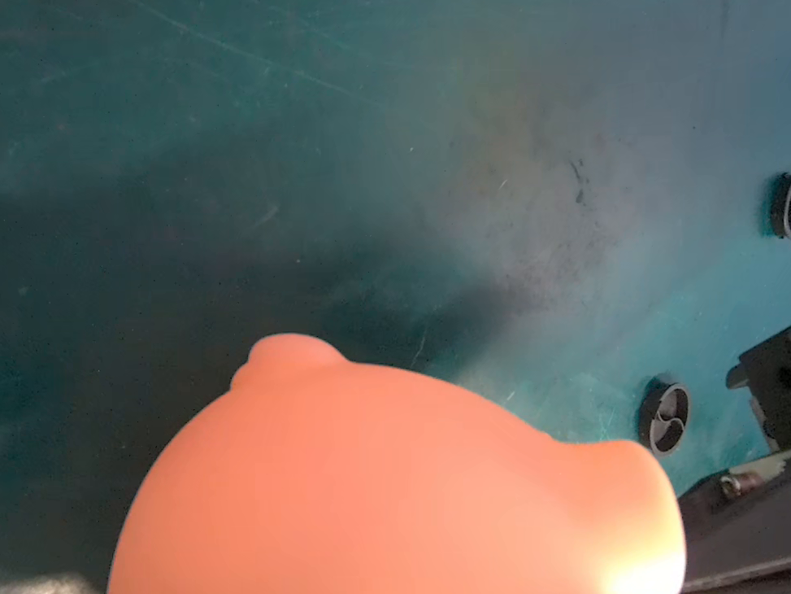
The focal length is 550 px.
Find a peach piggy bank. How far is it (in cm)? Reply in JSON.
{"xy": [384, 564], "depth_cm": 8.0}
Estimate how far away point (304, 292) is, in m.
0.157
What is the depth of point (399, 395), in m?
0.095
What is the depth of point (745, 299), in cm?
30.3
